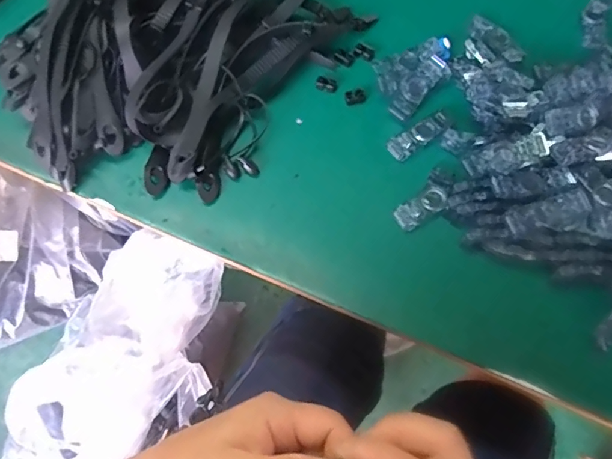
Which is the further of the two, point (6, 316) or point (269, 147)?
point (6, 316)

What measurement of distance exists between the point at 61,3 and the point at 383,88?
0.259 metres

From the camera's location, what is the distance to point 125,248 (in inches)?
33.95

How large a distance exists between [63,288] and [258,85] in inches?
31.09

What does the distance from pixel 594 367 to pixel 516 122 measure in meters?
0.186

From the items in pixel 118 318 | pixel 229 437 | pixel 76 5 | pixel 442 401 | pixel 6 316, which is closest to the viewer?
pixel 229 437

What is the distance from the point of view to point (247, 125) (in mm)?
373

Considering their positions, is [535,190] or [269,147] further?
[269,147]

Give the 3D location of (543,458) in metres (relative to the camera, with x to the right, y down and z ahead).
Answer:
(0.214, 0.207, 0.420)

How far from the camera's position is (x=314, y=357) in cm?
47.9

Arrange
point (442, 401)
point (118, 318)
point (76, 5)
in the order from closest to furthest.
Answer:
point (76, 5) < point (442, 401) < point (118, 318)

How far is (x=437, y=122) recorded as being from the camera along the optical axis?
0.373 metres

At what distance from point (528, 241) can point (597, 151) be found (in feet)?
0.282

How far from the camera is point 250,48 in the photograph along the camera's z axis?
15.19 inches

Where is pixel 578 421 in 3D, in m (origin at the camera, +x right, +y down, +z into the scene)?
(0.559, 0.394, 0.954)

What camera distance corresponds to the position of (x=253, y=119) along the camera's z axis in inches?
14.72

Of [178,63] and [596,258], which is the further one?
[178,63]

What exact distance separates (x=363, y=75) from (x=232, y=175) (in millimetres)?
143

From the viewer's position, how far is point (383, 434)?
0.234m

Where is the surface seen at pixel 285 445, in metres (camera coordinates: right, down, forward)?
(-0.011, 0.114, 0.246)

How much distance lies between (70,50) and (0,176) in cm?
69.0

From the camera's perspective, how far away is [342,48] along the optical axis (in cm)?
40.4

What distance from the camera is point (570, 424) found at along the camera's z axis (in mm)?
961
